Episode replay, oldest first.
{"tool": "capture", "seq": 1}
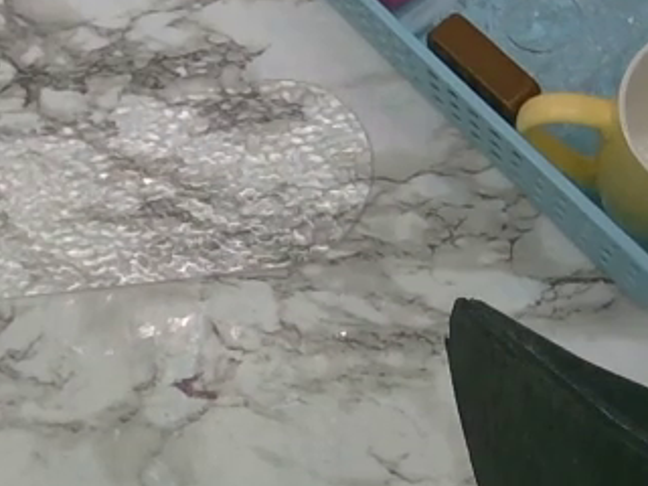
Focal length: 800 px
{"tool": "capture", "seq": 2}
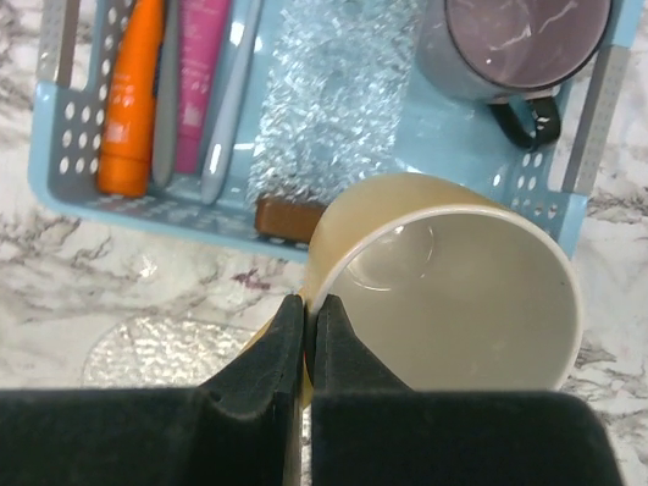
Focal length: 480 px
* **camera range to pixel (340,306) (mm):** 131
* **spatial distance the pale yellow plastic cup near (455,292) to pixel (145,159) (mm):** 206
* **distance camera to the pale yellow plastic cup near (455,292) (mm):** 191
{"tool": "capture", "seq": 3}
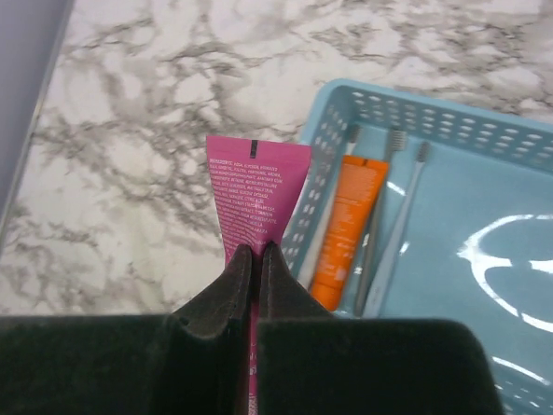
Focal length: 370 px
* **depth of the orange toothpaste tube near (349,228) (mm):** 342
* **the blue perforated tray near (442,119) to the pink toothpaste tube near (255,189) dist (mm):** 218
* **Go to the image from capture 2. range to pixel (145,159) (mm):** 297
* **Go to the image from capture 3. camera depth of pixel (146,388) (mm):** 33
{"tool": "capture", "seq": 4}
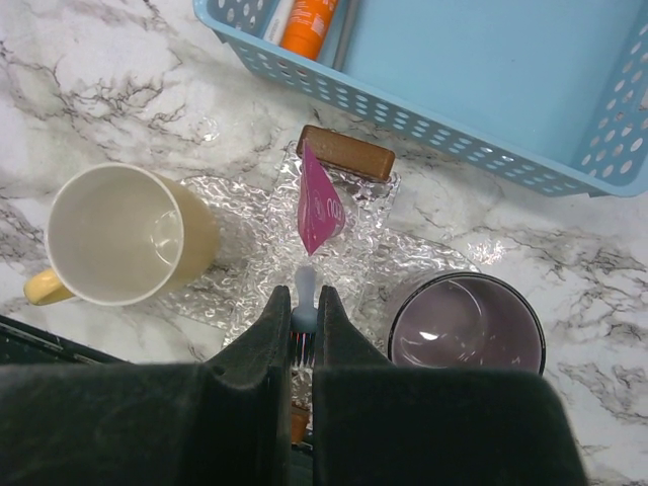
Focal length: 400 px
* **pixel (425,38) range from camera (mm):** 312
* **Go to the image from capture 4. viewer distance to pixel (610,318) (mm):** 307
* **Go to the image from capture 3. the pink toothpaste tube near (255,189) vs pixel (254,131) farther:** pixel (254,131)
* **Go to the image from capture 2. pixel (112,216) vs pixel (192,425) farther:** pixel (112,216)
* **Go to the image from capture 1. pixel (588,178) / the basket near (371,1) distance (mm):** 140
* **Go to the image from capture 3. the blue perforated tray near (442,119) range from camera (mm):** 292
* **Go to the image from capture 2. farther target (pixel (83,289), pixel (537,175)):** pixel (83,289)
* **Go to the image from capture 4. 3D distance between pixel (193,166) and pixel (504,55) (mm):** 263
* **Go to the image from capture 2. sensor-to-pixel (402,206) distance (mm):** 131
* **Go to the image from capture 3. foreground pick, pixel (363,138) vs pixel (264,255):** pixel (264,255)
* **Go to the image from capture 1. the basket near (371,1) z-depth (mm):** 394
